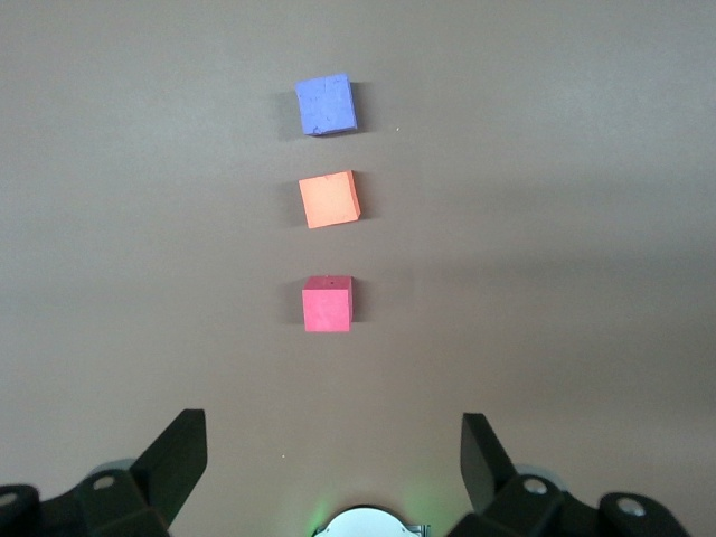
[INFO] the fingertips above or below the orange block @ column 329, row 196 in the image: below
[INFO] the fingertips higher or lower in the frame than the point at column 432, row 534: higher
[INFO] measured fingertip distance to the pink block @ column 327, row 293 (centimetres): 40
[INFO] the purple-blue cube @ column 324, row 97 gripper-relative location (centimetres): 3 to the left, 23 up and 35 forward
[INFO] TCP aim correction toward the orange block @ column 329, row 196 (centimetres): 3 to the left and 12 up
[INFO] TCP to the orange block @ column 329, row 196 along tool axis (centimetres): 37
